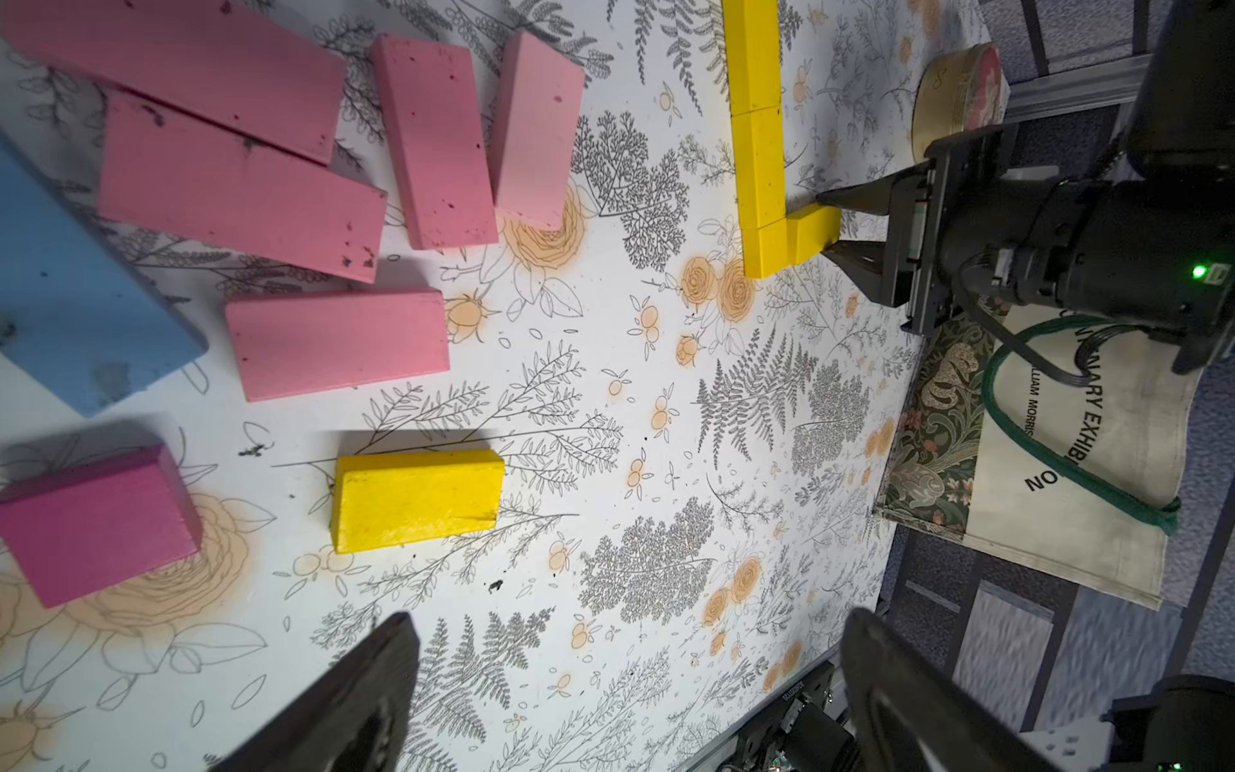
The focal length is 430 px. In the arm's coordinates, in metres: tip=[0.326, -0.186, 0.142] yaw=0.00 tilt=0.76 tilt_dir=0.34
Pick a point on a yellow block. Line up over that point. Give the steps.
Yellow block: pixel (405, 496)
Spot straight below the gripper: (445, 469)
Gap right in the image ~ -0.015 m
Gap up in the image ~ -0.006 m
Image right, in the arm's axes = (cos(yaw), sin(yaw)) = (cos(0.00), sin(0.00)) = (1.000, 0.000)
Image up, in the arm's axes = (-sin(yaw), cos(yaw)) = (0.000, 1.000)
Move = gap right * image right + gap up * image up = -0.015 * (1.000, 0.000) + (-0.006) * (0.000, 1.000) = (-0.015, -0.006) m
Goal = tip + move = (0.326, -0.186) + (-0.015, -0.006) = (0.311, -0.192) m
Length of the move = sqrt((-0.015)**2 + (-0.006)**2) = 0.016 m
Lined up before moving (within 0.02 m)? 0.016 < 0.02, so yes
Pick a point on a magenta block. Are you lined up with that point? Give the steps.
Magenta block: pixel (426, 82)
Spot straight below the gripper: (445, 469)
Gap right in the image ~ 0.005 m, after correcting for the viewing angle (in raw pixels, the point is left of the landing spot)
Gap up in the image ~ 0.128 m
Image right, in the arm's axes = (cos(yaw), sin(yaw)) = (cos(0.00), sin(0.00)) = (1.000, 0.000)
Image up, in the arm's axes = (-sin(yaw), cos(yaw)) = (0.000, 1.000)
Move = gap right * image right + gap up * image up = 0.005 * (1.000, 0.000) + 0.128 * (0.000, 1.000) = (0.005, 0.128) m
Goal = tip + move = (0.326, -0.186) + (0.005, 0.128) = (0.331, -0.058) m
Length of the move = sqrt(0.005**2 + 0.128**2) = 0.128 m
Lined up (within 0.02 m)? 0.128 >= 0.02, so no
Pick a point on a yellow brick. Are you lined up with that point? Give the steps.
Yellow brick: pixel (756, 127)
Spot straight below the gripper: (445, 469)
Gap right in the image ~ 0.185 m
Gap up in the image ~ 0.146 m
Image right, in the arm's axes = (cos(yaw), sin(yaw)) = (cos(0.00), sin(0.00)) = (1.000, 0.000)
Image up, in the arm's axes = (-sin(yaw), cos(yaw)) = (0.000, 1.000)
Move = gap right * image right + gap up * image up = 0.185 * (1.000, 0.000) + 0.146 * (0.000, 1.000) = (0.185, 0.146) m
Goal = tip + move = (0.326, -0.186) + (0.185, 0.146) = (0.511, -0.040) m
Length of the move = sqrt(0.185**2 + 0.146**2) = 0.236 m
Lined up (within 0.02 m)? 0.236 >= 0.02, so no
